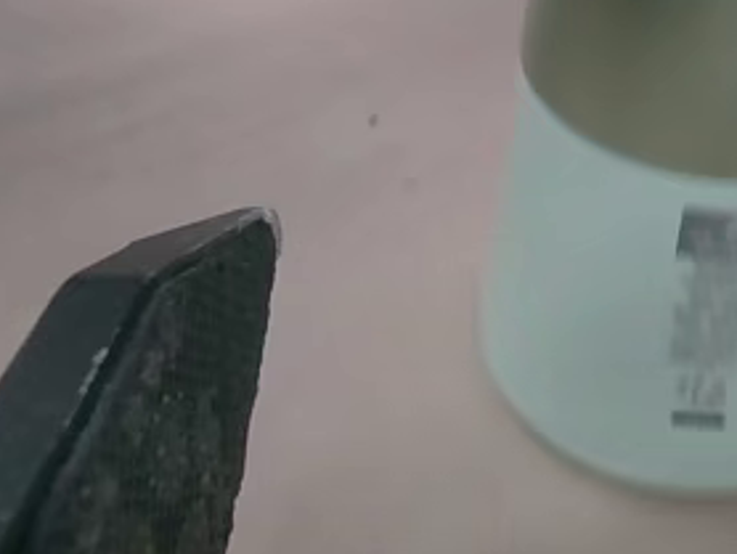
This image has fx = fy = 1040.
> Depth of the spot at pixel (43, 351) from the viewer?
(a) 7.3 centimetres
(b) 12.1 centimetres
a
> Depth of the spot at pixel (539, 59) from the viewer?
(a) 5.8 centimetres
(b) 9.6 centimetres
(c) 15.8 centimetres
c
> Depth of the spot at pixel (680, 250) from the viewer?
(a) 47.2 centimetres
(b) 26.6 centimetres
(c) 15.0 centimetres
c
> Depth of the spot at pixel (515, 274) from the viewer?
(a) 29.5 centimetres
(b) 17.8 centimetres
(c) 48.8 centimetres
b
